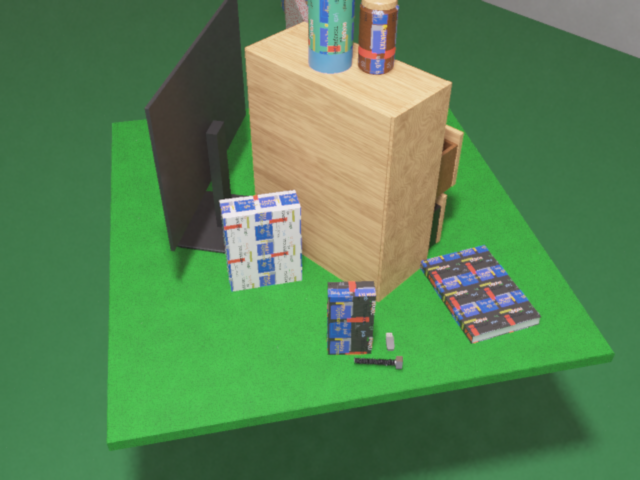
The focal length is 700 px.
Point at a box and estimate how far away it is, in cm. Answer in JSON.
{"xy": [262, 239], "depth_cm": 149.3}
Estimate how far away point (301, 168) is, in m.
1.50
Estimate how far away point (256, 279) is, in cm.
156.6
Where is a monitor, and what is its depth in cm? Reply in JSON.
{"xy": [199, 132], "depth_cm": 151.0}
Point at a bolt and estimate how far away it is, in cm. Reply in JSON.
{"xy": [382, 362], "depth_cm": 140.5}
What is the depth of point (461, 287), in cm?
155.3
